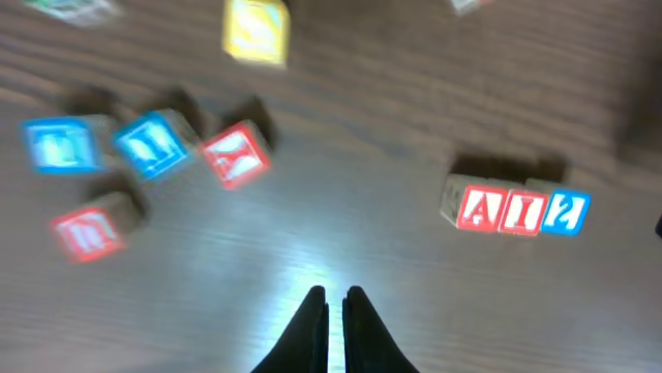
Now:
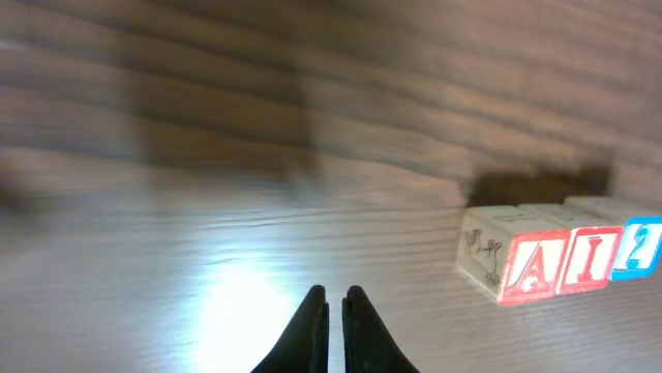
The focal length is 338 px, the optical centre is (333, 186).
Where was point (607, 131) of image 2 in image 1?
[560, 137]
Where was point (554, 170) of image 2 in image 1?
[517, 159]
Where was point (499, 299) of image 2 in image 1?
[456, 226]
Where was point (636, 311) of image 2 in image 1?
[593, 282]
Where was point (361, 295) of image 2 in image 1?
on the gripper
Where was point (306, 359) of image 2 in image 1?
on the gripper
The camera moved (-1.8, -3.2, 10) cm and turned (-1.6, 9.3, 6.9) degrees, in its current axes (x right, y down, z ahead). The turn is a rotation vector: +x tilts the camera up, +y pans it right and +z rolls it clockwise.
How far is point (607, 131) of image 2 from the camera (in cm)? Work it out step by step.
In image 1: (560, 137)
Lens distortion: small
With the camera's turn undone = (560, 137) rotated by (1.6, -9.3, -6.9) degrees = (481, 110)
Parallax in x = 481 − 607 = -126 px
Pixels from centre = 481 − 333 = 148 px
Depth = (focal length × move right − pixels from centre × move ahead) ÷ parallax = (338 × (-1.8) − 148 × 10) ÷ (-126) = (-608.4 − 1480) ÷ (-126) = -2088.4 ÷ (-126) = 16.6 cm
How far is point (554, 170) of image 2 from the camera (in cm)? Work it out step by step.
In image 1: (517, 159)
Lens distortion: small
With the camera's turn undone = (517, 159) rotated by (1.6, -9.3, -6.9) degrees = (447, 134)
Parallax in x = 447 − 554 = -107 px
Pixels from centre = 447 − 333 = 114 px
Depth = (focal length × move right − pixels from centre × move ahead) ÷ parallax = (338 × (-1.8) − 114 × 10) ÷ (-107) = (-608.4 − 1140) ÷ (-107) = -1748.4 ÷ (-107) = 16.3 cm
